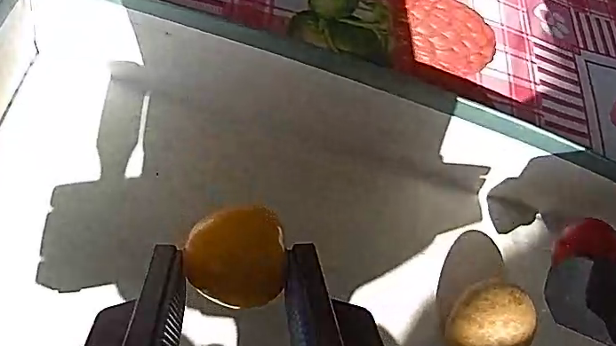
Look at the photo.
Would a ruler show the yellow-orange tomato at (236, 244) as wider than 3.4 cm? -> No
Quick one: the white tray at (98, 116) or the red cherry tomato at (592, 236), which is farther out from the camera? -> The white tray
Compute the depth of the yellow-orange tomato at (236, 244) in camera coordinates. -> 11.6 cm
